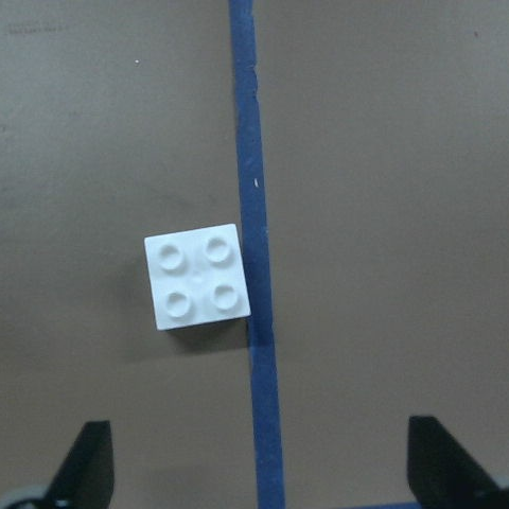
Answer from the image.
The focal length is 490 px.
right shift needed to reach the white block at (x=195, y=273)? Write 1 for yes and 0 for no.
0
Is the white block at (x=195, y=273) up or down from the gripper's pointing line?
The gripper should go up.
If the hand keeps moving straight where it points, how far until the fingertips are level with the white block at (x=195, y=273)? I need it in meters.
0.010 m in the pointing direction.
